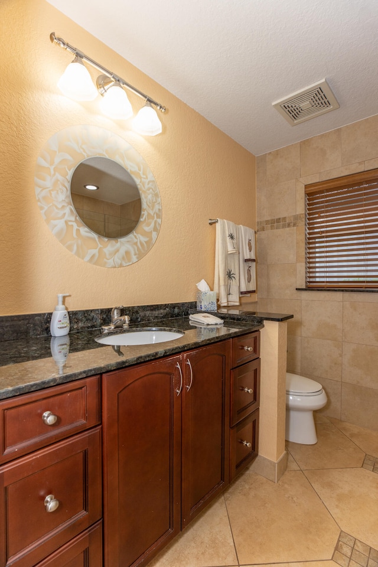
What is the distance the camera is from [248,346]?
1498 mm

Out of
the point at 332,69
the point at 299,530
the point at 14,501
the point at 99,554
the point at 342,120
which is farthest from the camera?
the point at 342,120

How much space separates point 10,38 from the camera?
1100 mm

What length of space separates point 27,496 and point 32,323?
0.65 metres

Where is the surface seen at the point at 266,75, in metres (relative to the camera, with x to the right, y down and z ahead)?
(0.48, -1.29, 1.68)

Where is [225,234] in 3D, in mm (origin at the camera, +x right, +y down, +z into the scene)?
(293, -387, 2148)

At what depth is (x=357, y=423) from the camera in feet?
7.02

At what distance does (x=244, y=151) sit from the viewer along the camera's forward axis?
101 inches

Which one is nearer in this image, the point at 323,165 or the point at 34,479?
the point at 34,479

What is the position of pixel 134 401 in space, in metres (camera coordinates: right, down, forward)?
(-0.18, 0.40, 0.91)

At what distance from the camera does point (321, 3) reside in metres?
1.27

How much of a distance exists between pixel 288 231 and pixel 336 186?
511 millimetres

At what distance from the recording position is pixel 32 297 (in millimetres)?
1158

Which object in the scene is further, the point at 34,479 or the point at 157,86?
the point at 157,86

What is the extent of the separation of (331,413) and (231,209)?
192 cm

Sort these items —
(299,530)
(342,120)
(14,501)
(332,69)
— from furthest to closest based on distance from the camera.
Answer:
1. (342,120)
2. (332,69)
3. (299,530)
4. (14,501)

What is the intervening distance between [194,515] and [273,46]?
2.38 metres

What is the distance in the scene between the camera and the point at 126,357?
887mm

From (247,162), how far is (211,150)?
2.01ft

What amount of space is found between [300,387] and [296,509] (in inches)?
27.9

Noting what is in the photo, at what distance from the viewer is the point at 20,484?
2.16 feet

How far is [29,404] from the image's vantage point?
67cm

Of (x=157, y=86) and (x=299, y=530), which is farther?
(x=157, y=86)
